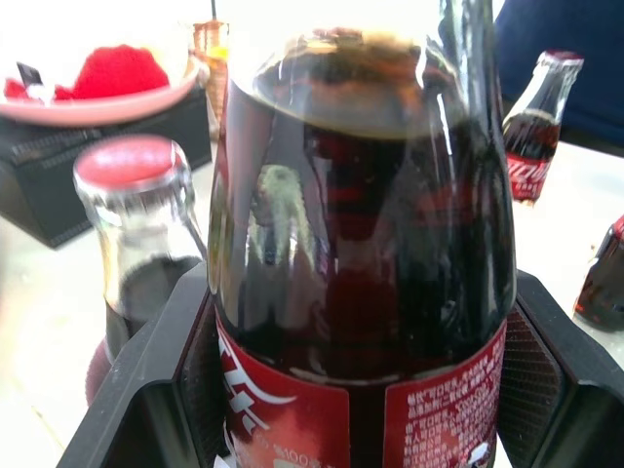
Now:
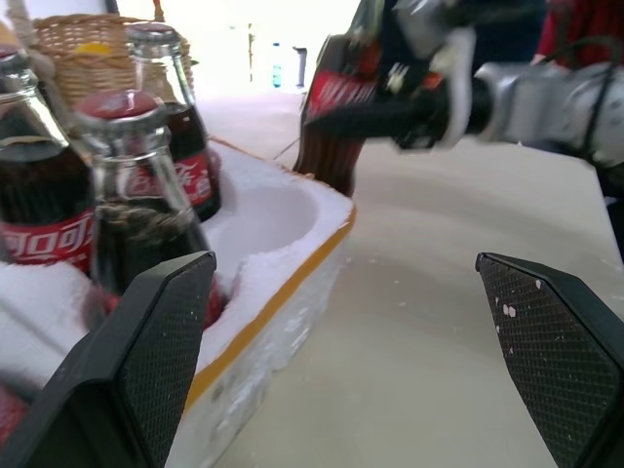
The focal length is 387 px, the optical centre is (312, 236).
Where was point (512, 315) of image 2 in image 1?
on the gripper
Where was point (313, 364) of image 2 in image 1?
hidden
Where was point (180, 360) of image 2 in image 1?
on the gripper
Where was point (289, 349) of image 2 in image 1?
hidden
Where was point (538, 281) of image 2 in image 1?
on the gripper
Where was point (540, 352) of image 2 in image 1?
on the gripper
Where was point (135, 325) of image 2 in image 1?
on the gripper
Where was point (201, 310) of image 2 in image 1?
on the gripper
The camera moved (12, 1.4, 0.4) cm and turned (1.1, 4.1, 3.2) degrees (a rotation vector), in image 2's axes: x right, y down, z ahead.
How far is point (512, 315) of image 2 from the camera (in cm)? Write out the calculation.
In image 1: it moves with the camera, so can't triangulate
Estimated depth ≈ 8.6 cm
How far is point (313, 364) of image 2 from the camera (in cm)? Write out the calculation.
In image 1: hidden, so can't triangulate
Estimated depth ≈ 25.9 cm
